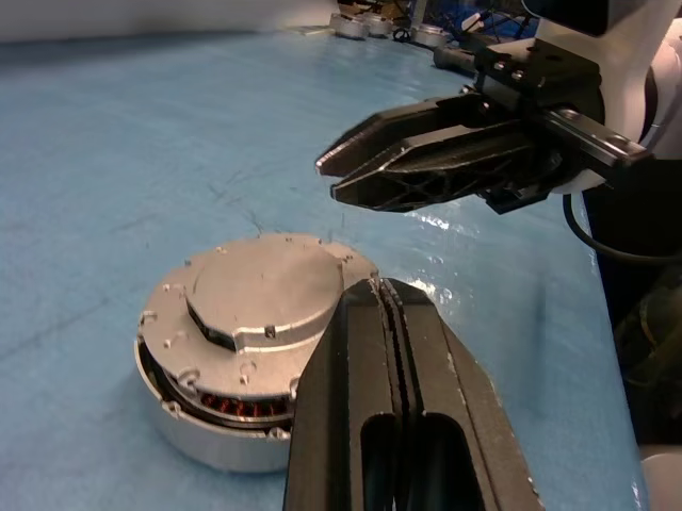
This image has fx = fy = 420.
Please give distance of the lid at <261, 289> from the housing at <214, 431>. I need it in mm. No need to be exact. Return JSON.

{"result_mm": 49}

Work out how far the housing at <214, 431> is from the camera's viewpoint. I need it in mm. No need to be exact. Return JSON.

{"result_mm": 129}

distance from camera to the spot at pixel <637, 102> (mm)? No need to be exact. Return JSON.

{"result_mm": 151}

